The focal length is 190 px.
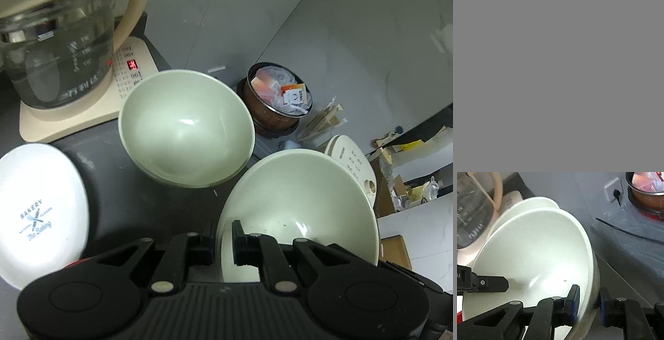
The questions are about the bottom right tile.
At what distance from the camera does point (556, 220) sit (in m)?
0.164

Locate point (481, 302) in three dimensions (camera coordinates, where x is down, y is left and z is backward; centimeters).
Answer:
(4.7, 8.1, -17.5)

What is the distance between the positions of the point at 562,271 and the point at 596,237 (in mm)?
495

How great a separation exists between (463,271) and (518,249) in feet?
0.212

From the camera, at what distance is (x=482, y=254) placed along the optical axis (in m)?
0.188

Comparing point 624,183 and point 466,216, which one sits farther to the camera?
point 624,183

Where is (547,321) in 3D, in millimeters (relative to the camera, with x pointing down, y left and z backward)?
(27, 6, -75)

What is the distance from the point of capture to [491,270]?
0.194 metres

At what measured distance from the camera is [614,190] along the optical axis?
2.465 ft

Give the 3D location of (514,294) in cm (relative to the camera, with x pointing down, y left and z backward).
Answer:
(4.2, 5.1, -20.1)

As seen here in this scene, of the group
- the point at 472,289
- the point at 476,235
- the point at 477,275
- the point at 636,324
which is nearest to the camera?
the point at 636,324

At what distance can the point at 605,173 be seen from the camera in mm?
681

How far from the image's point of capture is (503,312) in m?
0.086

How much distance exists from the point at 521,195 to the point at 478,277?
14.50 inches

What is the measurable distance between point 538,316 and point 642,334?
0.044 meters

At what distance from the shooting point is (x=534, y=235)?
0.619 feet

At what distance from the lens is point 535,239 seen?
0.628 feet

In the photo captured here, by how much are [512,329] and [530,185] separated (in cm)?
55.8

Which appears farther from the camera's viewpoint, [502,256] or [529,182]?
[529,182]

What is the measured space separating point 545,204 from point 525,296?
185 millimetres

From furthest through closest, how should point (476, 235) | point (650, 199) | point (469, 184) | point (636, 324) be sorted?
1. point (650, 199)
2. point (476, 235)
3. point (469, 184)
4. point (636, 324)

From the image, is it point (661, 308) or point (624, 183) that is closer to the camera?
point (661, 308)

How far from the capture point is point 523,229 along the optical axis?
18.7 centimetres
